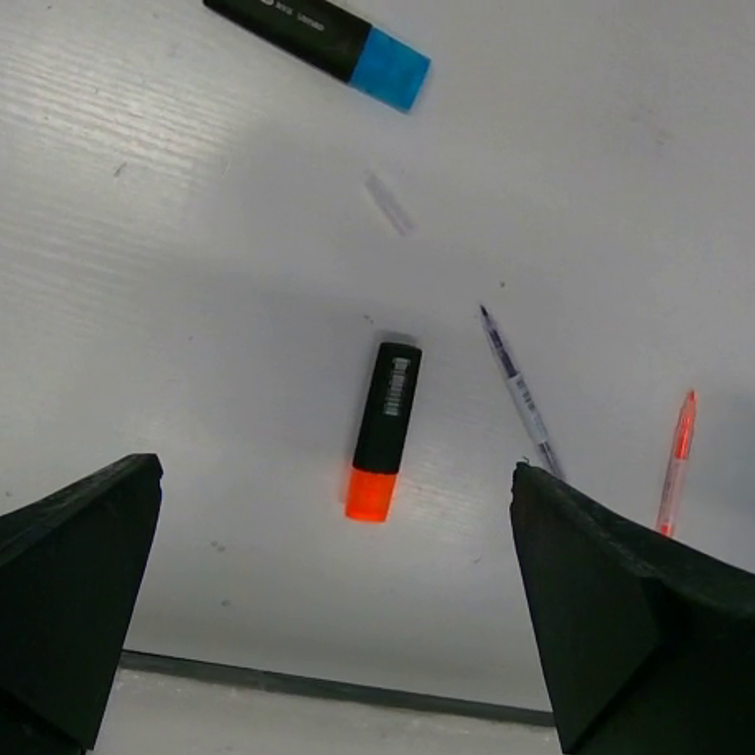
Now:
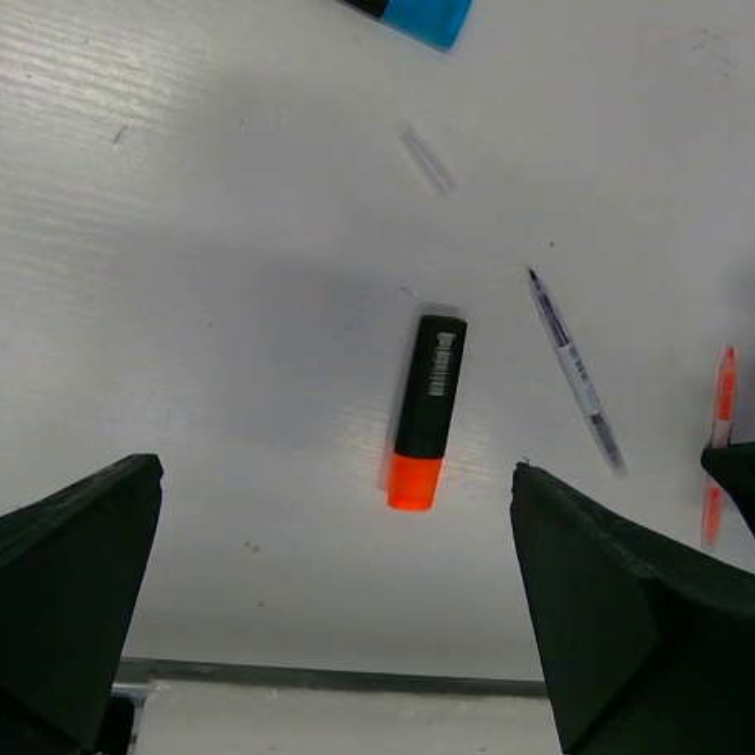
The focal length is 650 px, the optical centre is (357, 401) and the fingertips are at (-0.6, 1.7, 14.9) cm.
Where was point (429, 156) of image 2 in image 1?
[390, 201]
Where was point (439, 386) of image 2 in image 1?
[394, 407]
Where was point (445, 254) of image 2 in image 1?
[404, 288]
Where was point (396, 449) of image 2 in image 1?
[354, 463]
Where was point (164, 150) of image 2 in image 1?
[157, 185]
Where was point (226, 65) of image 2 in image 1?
[214, 116]
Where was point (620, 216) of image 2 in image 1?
[566, 263]
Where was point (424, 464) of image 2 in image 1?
[380, 478]
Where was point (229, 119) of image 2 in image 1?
[215, 161]
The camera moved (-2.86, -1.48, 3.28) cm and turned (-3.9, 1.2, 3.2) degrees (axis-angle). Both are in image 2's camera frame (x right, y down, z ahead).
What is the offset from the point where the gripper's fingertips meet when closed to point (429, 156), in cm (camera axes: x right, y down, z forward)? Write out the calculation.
Same point in image 1: (390, 201)
Lens distortion: small
Without the rotation = (390, 201) rotated by (3.9, -1.2, -3.2) degrees = (364, 150)
Disparity in x = 364 - 429 = -65 px
Pixels from centre = 364 - 357 = 7 px
Depth = (focal length * move right - pixels from centre * move ahead) / disparity = (650 * (-2.86) - 7 * 3.28) / (-65) = (-1859 - 22.96) / (-65) = -1881.96 / (-65) = 29.0 cm
Right of the camera = (x - centre x) * depth / focal length = (429 - 357) * 29.0 / 650 = 3.2 cm
Down from the camera = (y - centre y) * depth / focal length = (156 - 401) * 29.0 / 650 = -10.9 cm
From the fingertips = (right, down, depth) - fingertips = (3.2, -10.9, 29.0) - (-0.6, 1.7, 14.9) = (3.8, -12.6, 14.1) cm
Between the fingers? no
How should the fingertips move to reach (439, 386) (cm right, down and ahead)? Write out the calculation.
Same point in image 1: (394, 407)
Lens distortion: small
Without the rotation = (394, 407) rotated by (3.9, -1.2, -3.2) degrees = (379, 361)
Disparity in x = 379 - 439 = -60 px
Pixels from centre = 379 - 357 = 22 px
Depth = (focal length * move right - pixels from centre * move ahead) / disparity = (650 * (-2.86) - 22 * 3.28) / (-60) = (-1859 - 72.16) / (-60) = -1931.16 / (-60) = 32.2 cm
Right of the camera = (x - centre x) * depth / focal length = (439 - 357) * 32.2 / 650 = 4.1 cm
Down from the camera = (y - centre y) * depth / focal length = (386 - 401) * 32.2 / 650 = -0.7 cm
From the fingertips = (right, down, depth) - fingertips = (4.1, -0.7, 32.2) - (-0.6, 1.7, 14.9) = (4.7, -2.4, 17.3) cm
Between the fingers? no
